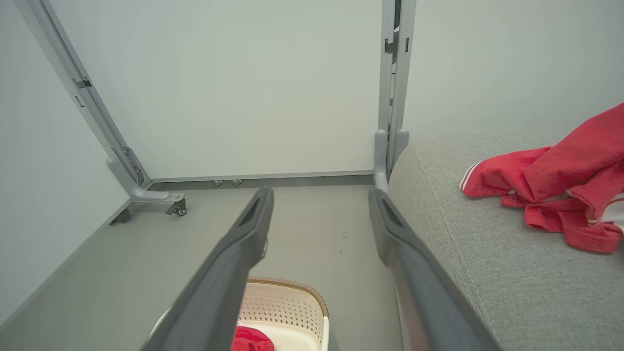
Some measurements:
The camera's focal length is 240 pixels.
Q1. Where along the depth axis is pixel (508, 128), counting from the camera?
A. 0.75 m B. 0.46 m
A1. B.

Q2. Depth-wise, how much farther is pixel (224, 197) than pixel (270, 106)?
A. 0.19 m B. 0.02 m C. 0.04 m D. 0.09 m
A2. A.

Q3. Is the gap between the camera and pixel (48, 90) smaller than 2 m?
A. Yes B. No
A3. A.

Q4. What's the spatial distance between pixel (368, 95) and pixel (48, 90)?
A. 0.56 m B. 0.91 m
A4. B.

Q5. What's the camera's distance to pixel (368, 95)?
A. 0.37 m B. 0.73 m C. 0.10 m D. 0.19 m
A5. B.

